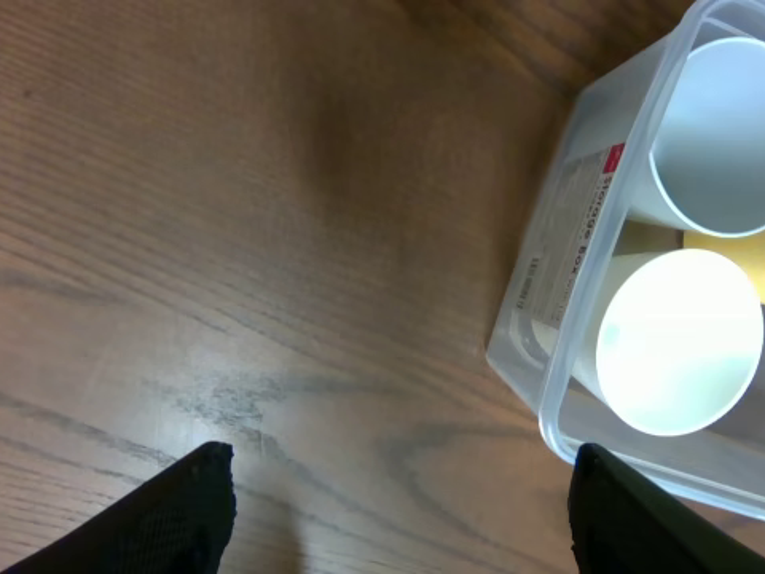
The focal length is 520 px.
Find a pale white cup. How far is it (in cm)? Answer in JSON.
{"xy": [671, 345], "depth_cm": 21.3}
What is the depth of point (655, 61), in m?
0.211
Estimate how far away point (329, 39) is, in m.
0.254
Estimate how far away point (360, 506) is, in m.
0.286
